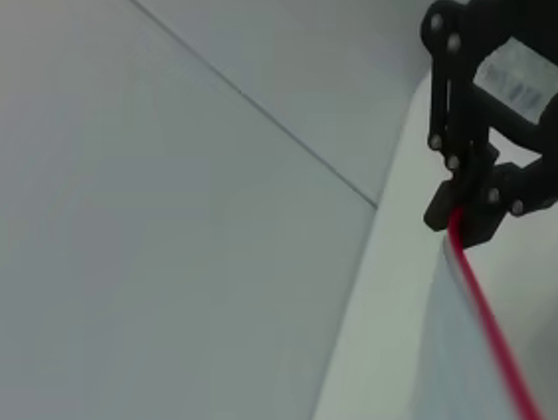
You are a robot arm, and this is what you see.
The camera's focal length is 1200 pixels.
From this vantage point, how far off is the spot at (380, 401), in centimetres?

61.3 centimetres

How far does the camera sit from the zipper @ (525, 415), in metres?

0.500 metres

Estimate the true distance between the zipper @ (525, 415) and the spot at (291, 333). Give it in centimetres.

19.4 centimetres

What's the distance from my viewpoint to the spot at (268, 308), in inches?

26.1 inches

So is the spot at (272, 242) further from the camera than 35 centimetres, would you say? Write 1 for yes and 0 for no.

1

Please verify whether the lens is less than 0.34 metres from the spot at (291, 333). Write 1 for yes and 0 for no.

0

